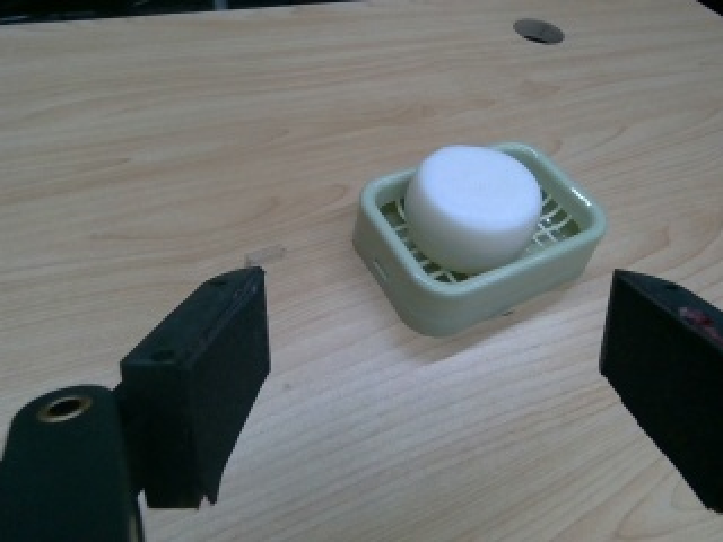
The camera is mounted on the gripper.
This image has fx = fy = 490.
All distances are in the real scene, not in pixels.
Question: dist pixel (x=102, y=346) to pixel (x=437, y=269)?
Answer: ~157 mm

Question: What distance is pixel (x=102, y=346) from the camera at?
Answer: ~225 mm

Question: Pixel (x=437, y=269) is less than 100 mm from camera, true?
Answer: no

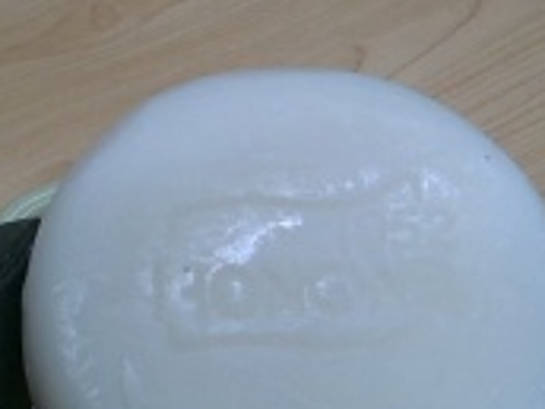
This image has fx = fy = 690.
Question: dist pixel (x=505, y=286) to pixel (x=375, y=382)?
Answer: ~19 mm

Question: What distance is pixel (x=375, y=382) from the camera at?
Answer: ~71 mm

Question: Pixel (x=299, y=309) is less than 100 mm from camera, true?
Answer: yes

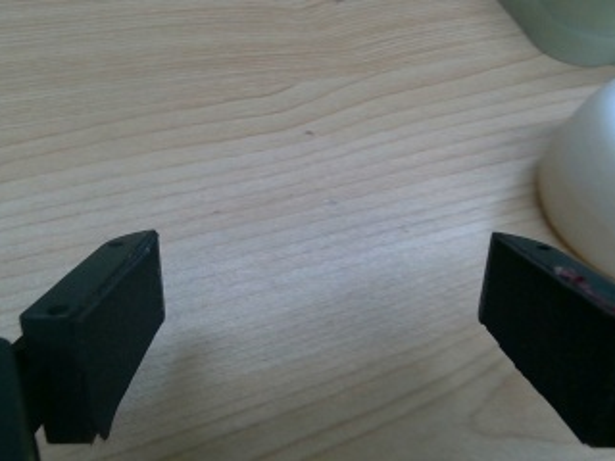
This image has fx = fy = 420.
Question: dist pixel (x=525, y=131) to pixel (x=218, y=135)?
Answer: ~117 mm

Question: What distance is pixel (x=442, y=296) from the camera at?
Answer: ~127 mm

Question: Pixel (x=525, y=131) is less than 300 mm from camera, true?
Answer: yes

